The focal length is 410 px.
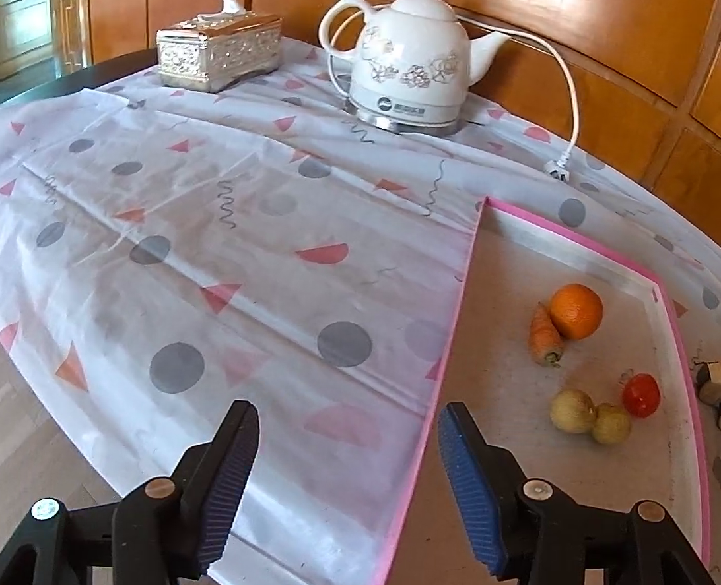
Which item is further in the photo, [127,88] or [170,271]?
[127,88]

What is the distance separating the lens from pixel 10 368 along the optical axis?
0.68m

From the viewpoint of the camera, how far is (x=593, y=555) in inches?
2.31

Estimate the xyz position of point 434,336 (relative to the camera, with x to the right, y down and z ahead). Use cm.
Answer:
(4.5, 2.7, 24.5)

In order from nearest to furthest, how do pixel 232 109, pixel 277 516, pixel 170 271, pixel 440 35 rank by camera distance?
pixel 277 516 → pixel 170 271 → pixel 440 35 → pixel 232 109

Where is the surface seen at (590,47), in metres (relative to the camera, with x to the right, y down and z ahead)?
(0.313, -0.332, 0.410)

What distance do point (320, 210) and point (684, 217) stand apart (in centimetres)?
53.5

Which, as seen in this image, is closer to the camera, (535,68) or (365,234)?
(365,234)

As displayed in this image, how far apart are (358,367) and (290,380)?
3.8cm

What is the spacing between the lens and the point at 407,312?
25.6 centimetres

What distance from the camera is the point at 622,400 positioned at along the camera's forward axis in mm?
224

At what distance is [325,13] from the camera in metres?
0.59

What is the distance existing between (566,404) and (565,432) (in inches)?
0.97

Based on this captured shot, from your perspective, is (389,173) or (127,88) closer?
(389,173)

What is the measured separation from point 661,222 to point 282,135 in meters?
0.50

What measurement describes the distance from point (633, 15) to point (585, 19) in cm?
7.2

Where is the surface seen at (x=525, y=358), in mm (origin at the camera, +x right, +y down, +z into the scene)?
(106, 41, 241)

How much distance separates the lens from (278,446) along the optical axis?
7.12 inches

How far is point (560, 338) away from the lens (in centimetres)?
25.9

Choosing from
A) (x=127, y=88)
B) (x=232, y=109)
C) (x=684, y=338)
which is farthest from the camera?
(x=127, y=88)

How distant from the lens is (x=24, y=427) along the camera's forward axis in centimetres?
60.5

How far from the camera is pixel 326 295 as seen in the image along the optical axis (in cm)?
25.4

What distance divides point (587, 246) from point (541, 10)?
1.197 feet
